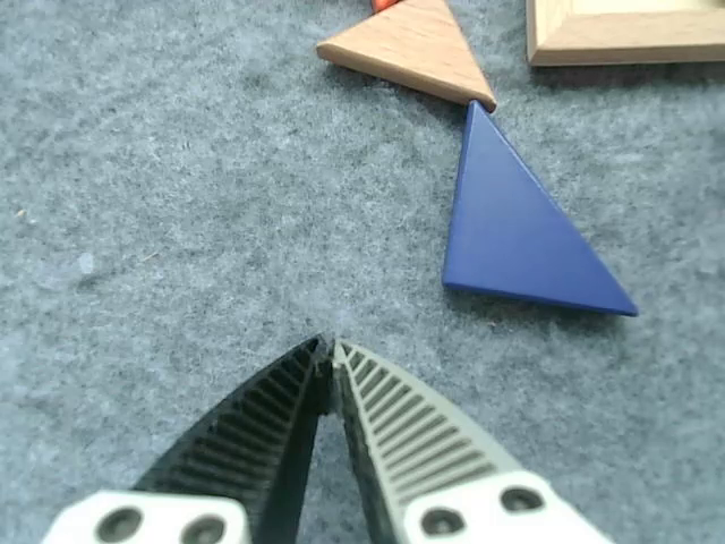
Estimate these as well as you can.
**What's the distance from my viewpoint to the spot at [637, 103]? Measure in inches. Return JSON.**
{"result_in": 5.2}

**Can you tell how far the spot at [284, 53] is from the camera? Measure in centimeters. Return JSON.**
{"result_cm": 13.9}

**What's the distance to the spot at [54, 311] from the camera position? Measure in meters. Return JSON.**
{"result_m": 0.138}

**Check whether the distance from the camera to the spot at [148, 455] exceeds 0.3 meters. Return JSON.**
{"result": false}

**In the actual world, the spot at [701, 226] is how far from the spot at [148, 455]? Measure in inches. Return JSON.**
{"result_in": 6.0}

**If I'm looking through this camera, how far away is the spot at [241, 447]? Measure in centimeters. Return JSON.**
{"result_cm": 9.0}

